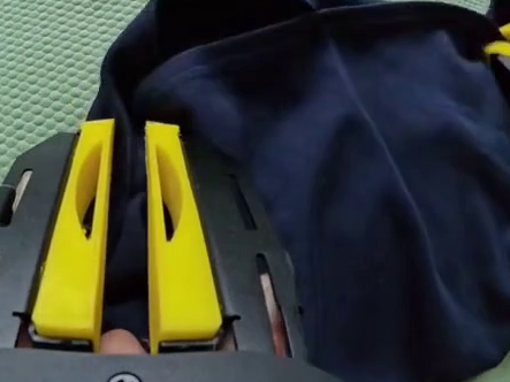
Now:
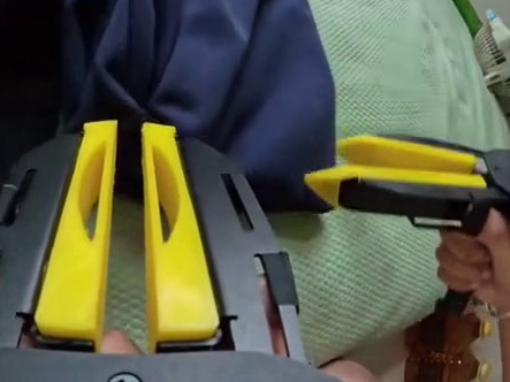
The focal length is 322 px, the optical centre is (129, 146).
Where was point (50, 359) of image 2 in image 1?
on the gripper
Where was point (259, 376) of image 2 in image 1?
on the gripper
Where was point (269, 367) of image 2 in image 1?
on the gripper
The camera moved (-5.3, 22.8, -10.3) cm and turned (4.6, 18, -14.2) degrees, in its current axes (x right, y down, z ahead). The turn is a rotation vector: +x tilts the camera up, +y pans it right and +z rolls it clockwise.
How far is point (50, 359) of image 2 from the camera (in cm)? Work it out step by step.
Same point in image 1: it moves with the camera, so can't triangulate
Estimated depth ≈ 5.1 cm
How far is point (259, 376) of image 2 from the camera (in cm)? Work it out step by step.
Same point in image 1: it moves with the camera, so can't triangulate
Estimated depth ≈ 4.8 cm
